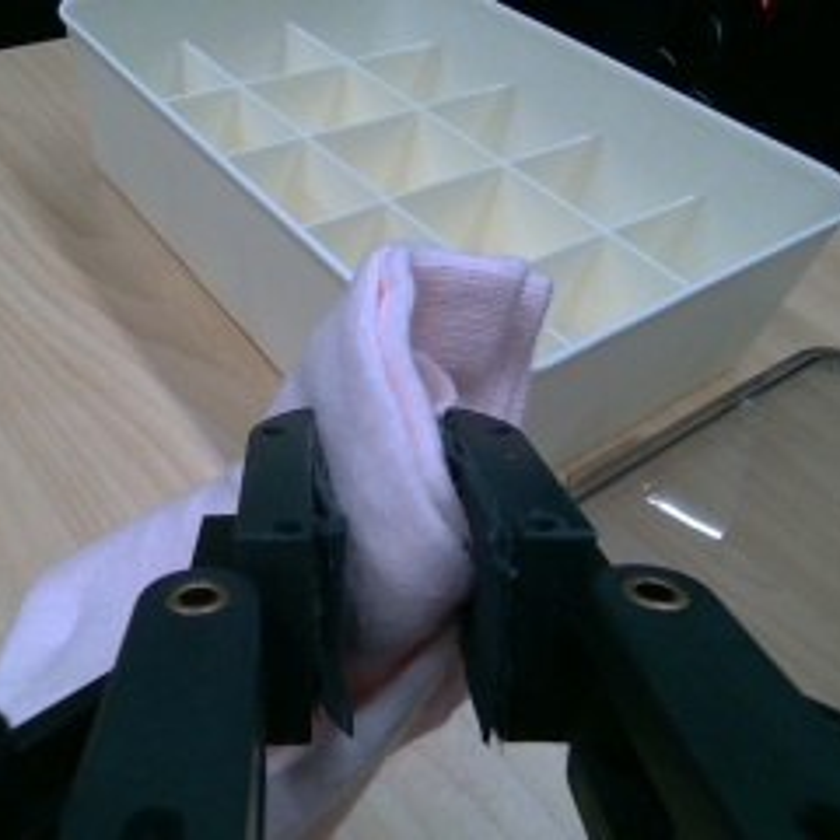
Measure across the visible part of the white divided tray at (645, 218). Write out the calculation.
Physical span ≈ 29.2 cm
Edge pixels: (86, 84), (769, 315)
Apparent span = √((769 - 86)² + (315 - 84)²) = 721 px
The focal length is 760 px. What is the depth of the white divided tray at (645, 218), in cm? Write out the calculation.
Distance from the camera = focal length × physical span / apparent span = 760 × 29.2 / 721 = 30.8 cm
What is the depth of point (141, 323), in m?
0.312
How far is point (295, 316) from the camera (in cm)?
25.6
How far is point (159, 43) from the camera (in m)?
0.378
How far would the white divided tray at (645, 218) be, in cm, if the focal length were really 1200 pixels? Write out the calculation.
Distance from the camera = focal length × physical span / apparent span = 1200 × 29.2 / 721 = 48.6 cm
